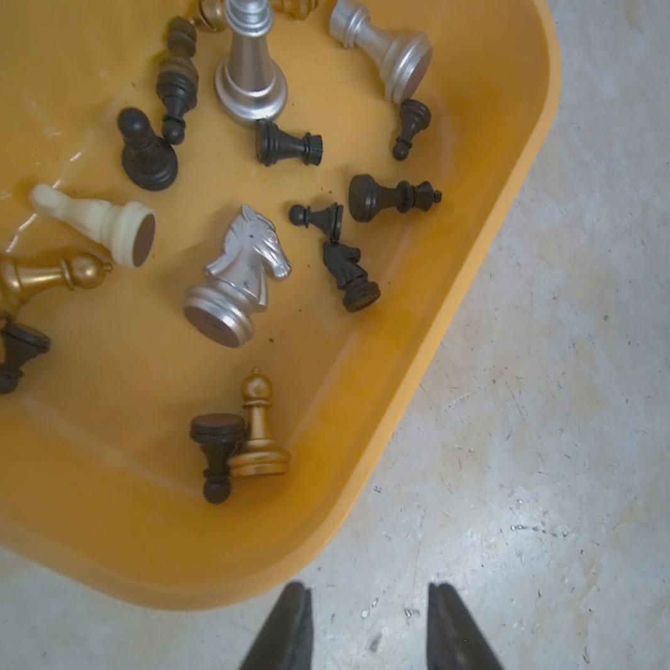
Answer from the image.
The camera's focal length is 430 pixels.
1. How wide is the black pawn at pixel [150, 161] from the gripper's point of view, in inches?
0.8 inches
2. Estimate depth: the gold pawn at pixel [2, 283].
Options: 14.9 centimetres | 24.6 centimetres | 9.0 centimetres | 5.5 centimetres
14.9 centimetres
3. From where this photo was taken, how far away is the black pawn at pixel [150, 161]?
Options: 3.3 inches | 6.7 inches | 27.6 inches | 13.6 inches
6.7 inches
